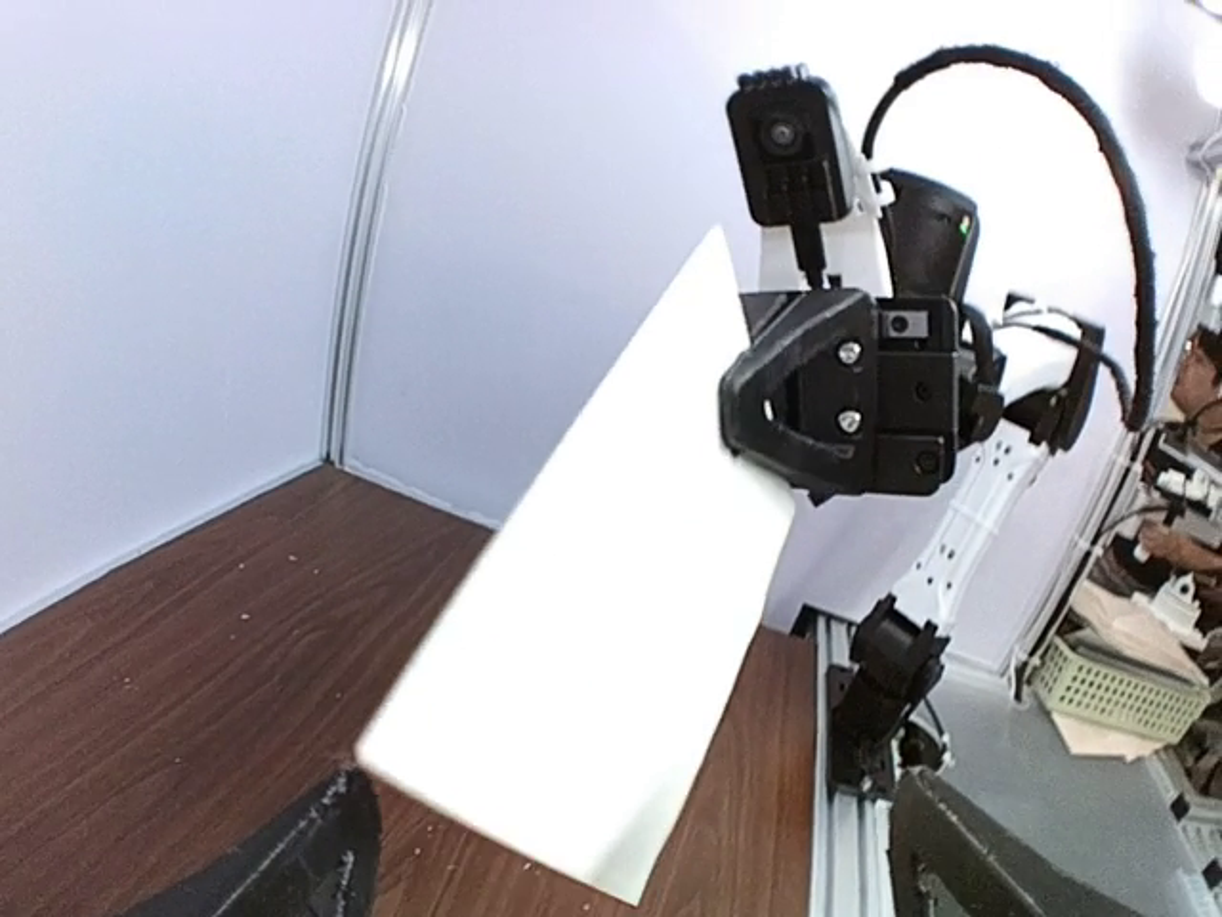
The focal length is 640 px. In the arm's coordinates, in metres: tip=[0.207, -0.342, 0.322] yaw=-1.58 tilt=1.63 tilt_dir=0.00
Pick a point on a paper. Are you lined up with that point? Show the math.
Paper: pixel (554, 715)
Going straight down, the gripper lands at: (608, 875)
Gap right in the picture ≈ -0.016 m
Gap up in the picture ≈ 0.007 m
Picture right, in the arm's axes = (cos(yaw), sin(yaw)) = (cos(-1.58), sin(-1.58)) = (-0.009, -1.000)
Picture up, in the arm's axes = (-sin(yaw), cos(yaw)) = (1.000, -0.009)
Move = gap right · picture right + gap up · picture up = -0.016 · (-0.009, -1.000) + 0.007 · (1.000, -0.009) = (0.007, 0.016) m
Target = tip + move = (0.207, -0.342) + (0.007, 0.016) = (0.214, -0.326) m
Distance to move = √(0.007² + 0.016²) = 0.017 m
Lined up (within 0.02 m)? 0.017 < 0.02, so yes
